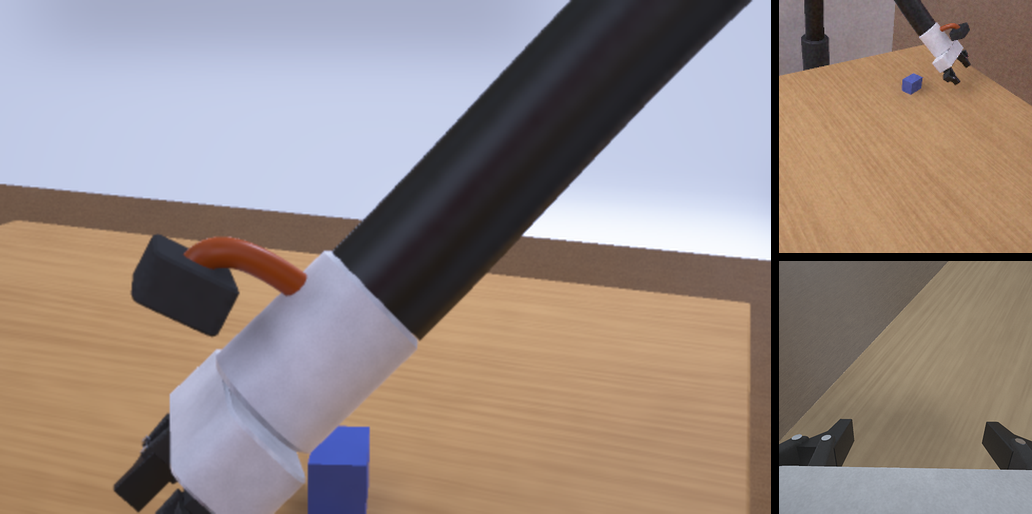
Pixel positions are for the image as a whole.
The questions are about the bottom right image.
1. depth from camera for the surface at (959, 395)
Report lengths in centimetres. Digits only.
16.3
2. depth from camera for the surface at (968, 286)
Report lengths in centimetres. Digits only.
25.1
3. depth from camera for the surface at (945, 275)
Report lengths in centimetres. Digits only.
27.2
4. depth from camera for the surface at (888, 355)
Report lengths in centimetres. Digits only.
19.8
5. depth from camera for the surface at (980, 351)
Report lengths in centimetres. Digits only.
18.8
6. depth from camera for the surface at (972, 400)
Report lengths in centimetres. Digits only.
15.9
